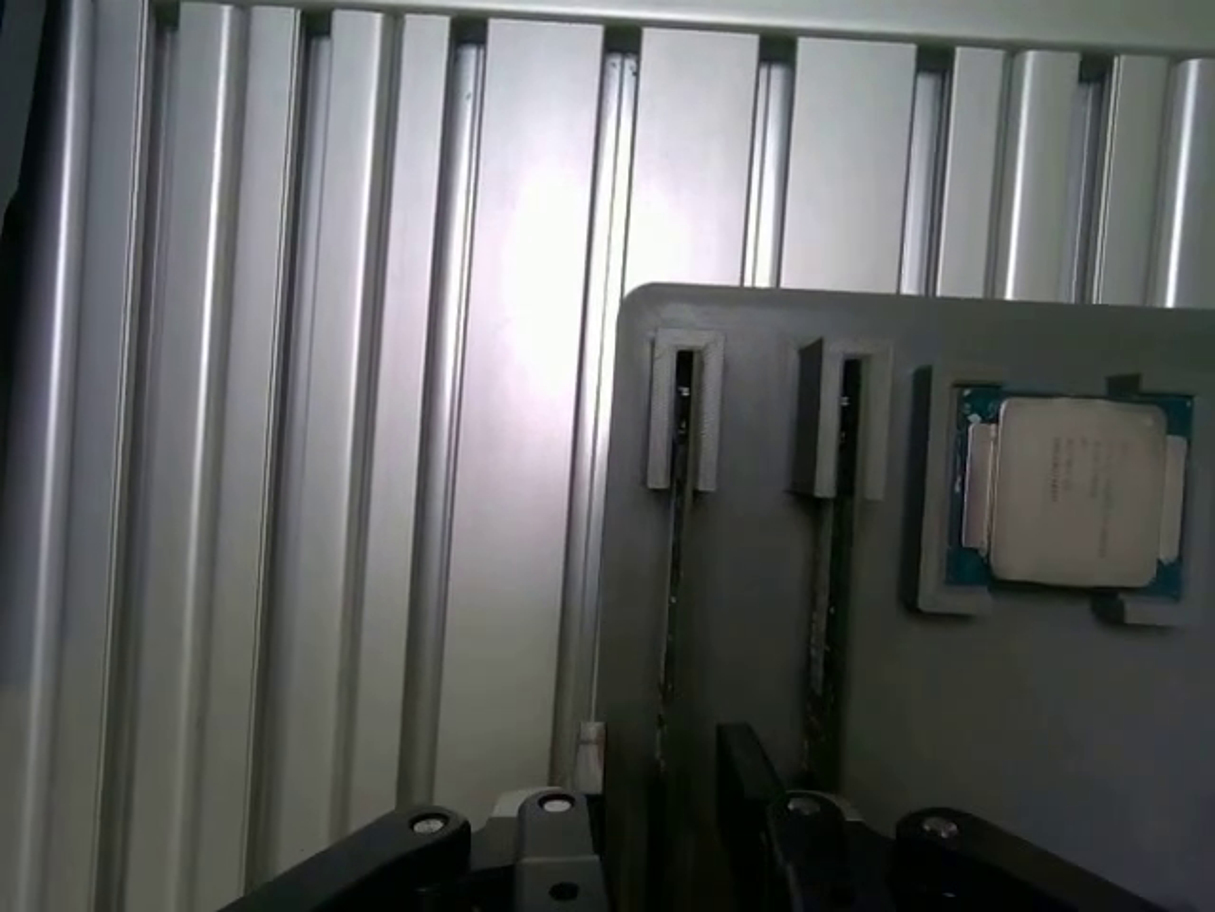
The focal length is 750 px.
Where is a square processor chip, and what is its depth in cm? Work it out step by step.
Position in the image: (1069, 483)
Edges: (956, 483), (1182, 497)
Span in pixels = √((1182 - 956)² + (497 - 483)²) = 226 px
Actual span ≈ 5.1 cm
Distance from the camera = focal length × actual span / span in pixels = 750 × 5.1 / 226 = 16.9 cm
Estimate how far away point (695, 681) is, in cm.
18.4
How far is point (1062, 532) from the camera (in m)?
0.168
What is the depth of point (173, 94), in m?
0.198
